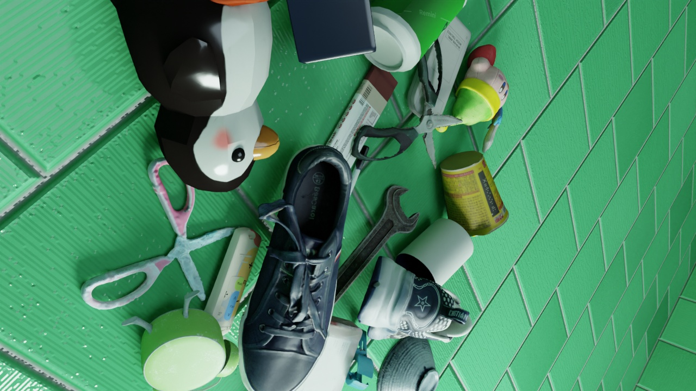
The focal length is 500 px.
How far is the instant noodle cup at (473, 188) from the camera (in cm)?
79.7
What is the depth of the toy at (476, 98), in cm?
76.7
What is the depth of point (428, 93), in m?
0.663
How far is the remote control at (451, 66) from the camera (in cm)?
71.8
